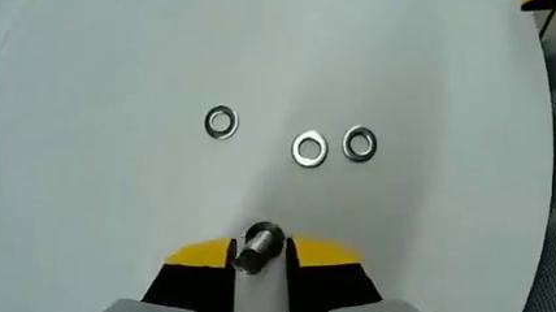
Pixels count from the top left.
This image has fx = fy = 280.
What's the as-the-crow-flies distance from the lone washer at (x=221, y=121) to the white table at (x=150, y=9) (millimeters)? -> Estimated: 113 mm.
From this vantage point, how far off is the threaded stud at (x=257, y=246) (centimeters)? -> It's 12.1 cm away.
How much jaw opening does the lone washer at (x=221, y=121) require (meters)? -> Best guess: 0.020 m.
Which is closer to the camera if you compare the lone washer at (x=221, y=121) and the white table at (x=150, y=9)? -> Should be the lone washer.
